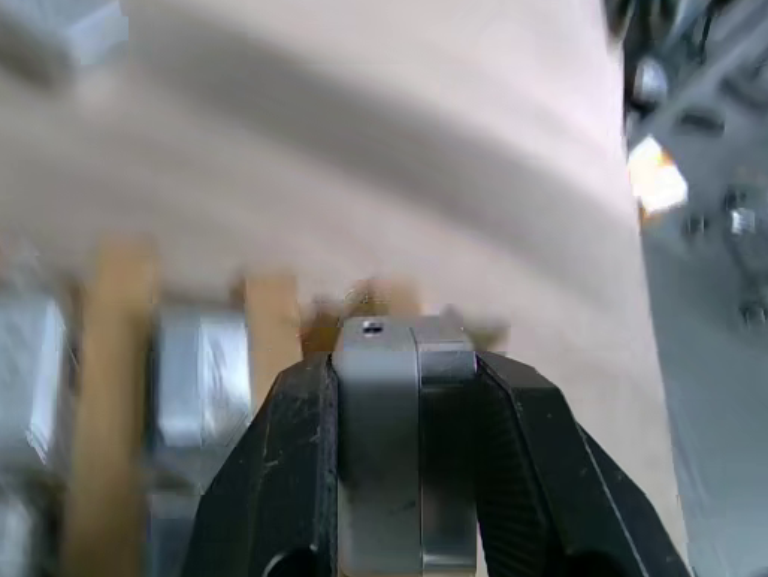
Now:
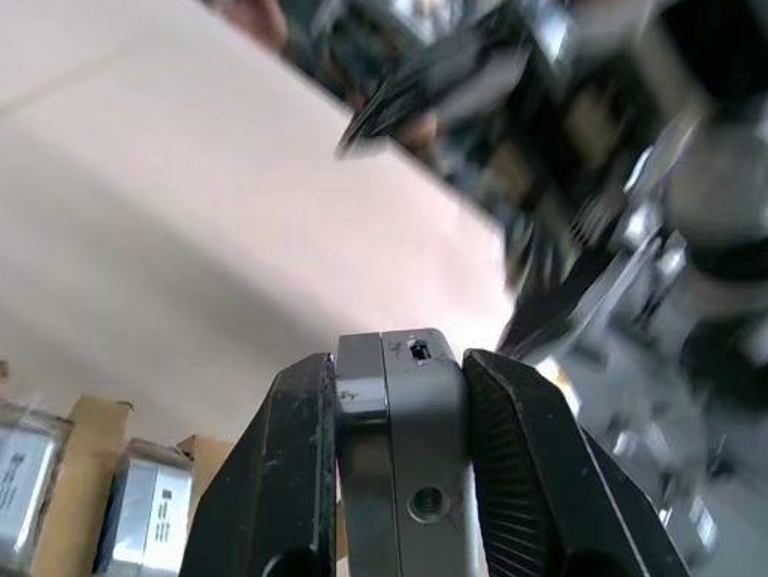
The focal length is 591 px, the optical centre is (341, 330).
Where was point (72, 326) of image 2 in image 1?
[79, 162]
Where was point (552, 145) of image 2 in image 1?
out of view
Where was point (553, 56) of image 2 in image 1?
out of view
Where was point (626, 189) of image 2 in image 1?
out of view
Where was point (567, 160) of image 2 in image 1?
out of view
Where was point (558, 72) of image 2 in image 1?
out of view
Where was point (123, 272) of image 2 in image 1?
[129, 87]
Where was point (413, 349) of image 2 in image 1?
on the gripper
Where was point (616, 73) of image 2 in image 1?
out of view
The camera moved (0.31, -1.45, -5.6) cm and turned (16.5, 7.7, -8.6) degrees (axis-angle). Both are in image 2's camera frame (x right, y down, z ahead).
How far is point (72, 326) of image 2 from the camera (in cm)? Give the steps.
Same point in image 1: (79, 162)
Lens distortion: small
Corrected for the turn = (79, 162) rotated by (-16.5, -7.7, 8.6) degrees = (10, 287)
Parallax in x = 10 - 72 = -62 px
Pixels from centre = 10 - 341 = -331 px
Depth = (focal length × move right - pixels from centre × move ahead) / parallax = (591 × 0.31 - (-331) × (-5.6)) / (-62) = (183.21 - 1853.6) / (-62) = -1670.39 / (-62) = 26.9 cm
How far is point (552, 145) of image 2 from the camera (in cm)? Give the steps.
Same point in image 1: out of view, so can't triangulate
Estimated depth ≈ 19.2 cm
